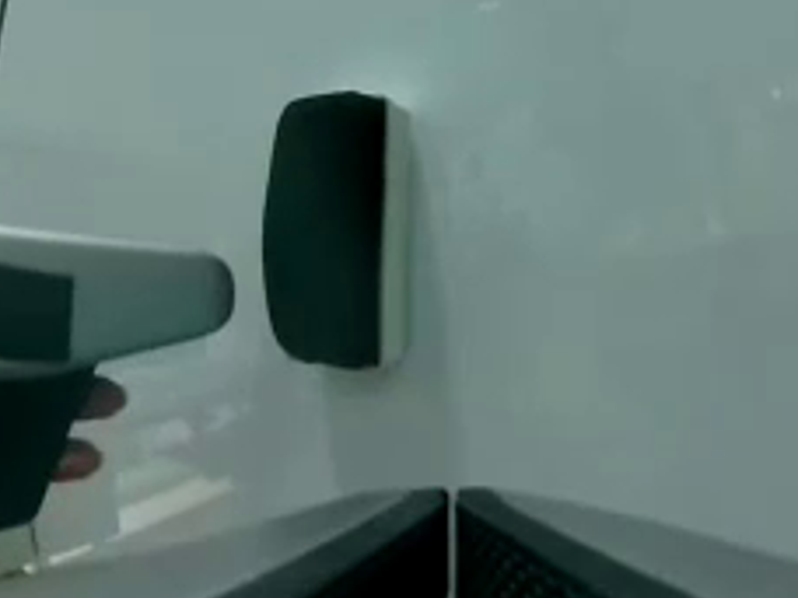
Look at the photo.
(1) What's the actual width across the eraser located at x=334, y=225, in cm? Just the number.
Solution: 5.9
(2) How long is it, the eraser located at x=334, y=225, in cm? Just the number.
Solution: 11.0
